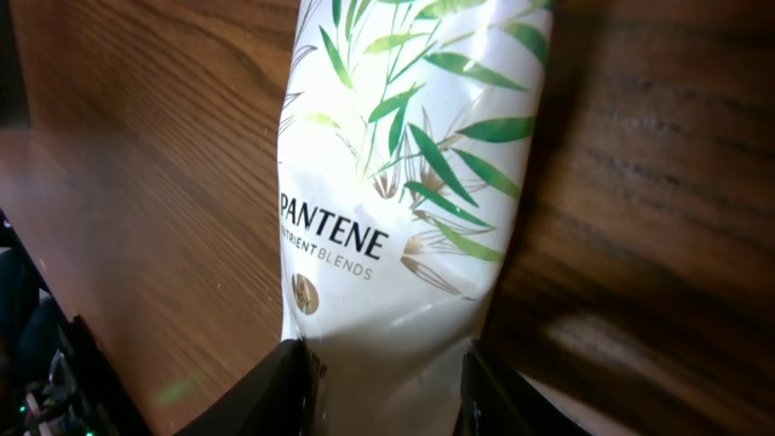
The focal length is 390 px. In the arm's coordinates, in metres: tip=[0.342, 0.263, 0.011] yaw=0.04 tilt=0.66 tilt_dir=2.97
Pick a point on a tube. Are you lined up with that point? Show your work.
Tube: pixel (409, 104)
Spot straight below the gripper: (383, 360)
Gap right in the picture ≈ 0.007 m
Gap up in the picture ≈ 0.059 m
Picture right, in the arm's axes = (cos(yaw), sin(yaw)) = (cos(0.04), sin(0.04)) = (0.999, 0.040)
Picture up, in the arm's axes = (-sin(yaw), cos(yaw)) = (-0.040, 0.999)
Move = gap right × picture right + gap up × picture up = 0.007 × (0.999, 0.040) + 0.059 × (-0.040, 0.999) = (0.005, 0.059) m
Goal = tip + move = (0.342, 0.263) + (0.005, 0.059) = (0.347, 0.322) m
Distance to move = √(0.005² + 0.059²) = 0.059 m
Lined up (within 0.02 m)? 0.059 ≥ 0.02, so no
